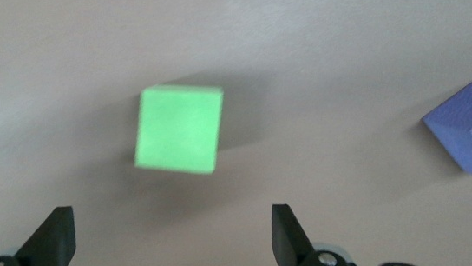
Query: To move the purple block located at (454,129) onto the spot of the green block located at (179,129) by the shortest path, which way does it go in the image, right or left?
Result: Left.
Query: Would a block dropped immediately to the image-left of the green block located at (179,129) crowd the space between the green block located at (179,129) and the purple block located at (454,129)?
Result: No.
